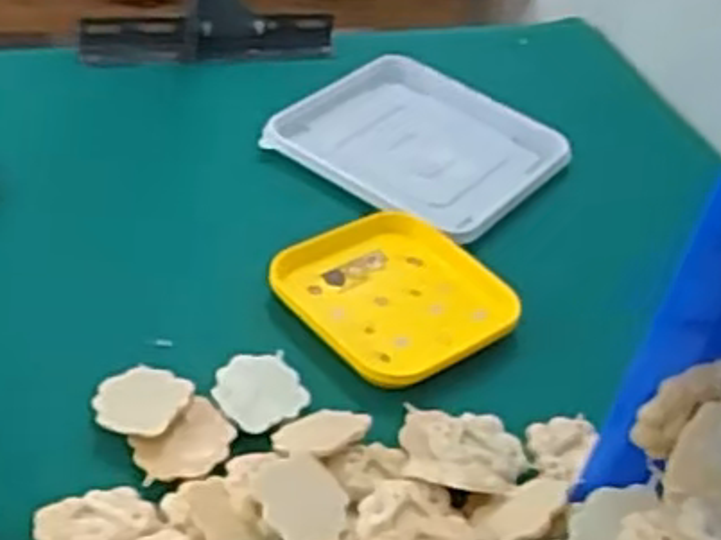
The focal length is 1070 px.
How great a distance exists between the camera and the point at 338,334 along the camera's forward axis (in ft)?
2.44

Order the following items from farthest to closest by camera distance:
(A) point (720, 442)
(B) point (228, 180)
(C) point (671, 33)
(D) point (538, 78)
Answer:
1. (C) point (671, 33)
2. (D) point (538, 78)
3. (B) point (228, 180)
4. (A) point (720, 442)

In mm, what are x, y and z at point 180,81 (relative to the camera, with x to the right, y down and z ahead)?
(-161, -169, 972)

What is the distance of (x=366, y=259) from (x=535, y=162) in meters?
0.22

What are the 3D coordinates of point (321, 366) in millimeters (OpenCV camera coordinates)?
(-26, 65, 721)

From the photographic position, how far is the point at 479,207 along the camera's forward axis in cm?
89.1

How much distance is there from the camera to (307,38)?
3.435ft

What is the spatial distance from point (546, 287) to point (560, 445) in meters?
0.17

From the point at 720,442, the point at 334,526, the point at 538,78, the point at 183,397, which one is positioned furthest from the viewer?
the point at 538,78

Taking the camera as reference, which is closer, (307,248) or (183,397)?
(183,397)

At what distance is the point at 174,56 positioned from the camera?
1.00m

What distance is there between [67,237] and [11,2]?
1.382 ft

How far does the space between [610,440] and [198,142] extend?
0.47 m

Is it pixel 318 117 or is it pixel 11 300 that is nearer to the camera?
pixel 11 300

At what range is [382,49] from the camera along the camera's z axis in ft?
3.48

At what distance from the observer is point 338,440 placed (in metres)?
0.64

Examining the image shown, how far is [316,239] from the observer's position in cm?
80.4

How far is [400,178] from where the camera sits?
35.63 inches

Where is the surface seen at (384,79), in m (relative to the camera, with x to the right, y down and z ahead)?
(0.023, -0.179, 1.017)

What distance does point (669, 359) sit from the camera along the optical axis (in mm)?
520

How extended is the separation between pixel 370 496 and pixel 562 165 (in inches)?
17.11

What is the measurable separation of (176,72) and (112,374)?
381mm

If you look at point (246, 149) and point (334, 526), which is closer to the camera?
point (334, 526)
